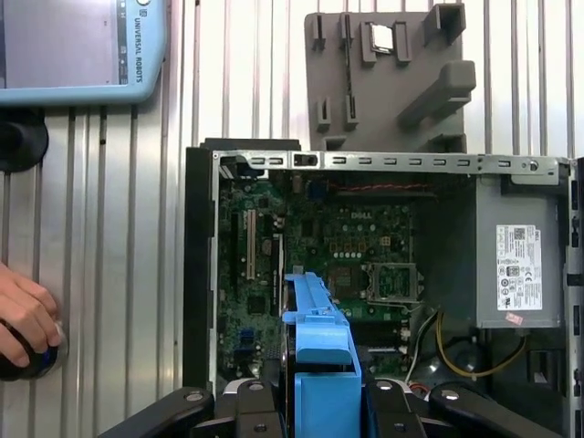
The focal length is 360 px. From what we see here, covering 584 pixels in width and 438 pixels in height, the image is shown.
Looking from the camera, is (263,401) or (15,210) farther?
(15,210)

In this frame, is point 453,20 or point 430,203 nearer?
point 430,203

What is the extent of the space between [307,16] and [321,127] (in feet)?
0.509

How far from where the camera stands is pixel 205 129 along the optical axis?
0.479m

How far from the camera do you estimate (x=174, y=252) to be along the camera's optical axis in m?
0.471

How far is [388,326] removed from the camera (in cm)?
45.6

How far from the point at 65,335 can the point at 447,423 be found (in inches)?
19.55

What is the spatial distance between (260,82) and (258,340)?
337mm

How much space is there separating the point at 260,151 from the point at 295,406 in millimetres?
225

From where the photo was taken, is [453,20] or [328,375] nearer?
[328,375]

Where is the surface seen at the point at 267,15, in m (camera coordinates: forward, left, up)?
(0.488, 0.030, 0.283)

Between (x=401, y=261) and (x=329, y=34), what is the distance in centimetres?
31.4

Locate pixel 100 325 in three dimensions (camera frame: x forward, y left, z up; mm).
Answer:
(464, 244, -132)

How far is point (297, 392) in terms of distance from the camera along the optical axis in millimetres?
115

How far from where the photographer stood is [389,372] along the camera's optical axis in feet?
1.511

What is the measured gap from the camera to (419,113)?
437 millimetres

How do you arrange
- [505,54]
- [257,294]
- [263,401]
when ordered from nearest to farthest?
[263,401] < [257,294] < [505,54]

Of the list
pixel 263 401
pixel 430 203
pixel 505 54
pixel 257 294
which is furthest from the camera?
pixel 505 54

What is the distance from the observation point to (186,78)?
1.575 ft

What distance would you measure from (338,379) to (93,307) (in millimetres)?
443

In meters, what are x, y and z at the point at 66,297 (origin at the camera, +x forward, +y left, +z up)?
(0.463, 0.289, -0.095)

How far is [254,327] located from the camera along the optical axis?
45.2 centimetres

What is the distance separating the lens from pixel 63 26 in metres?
0.443
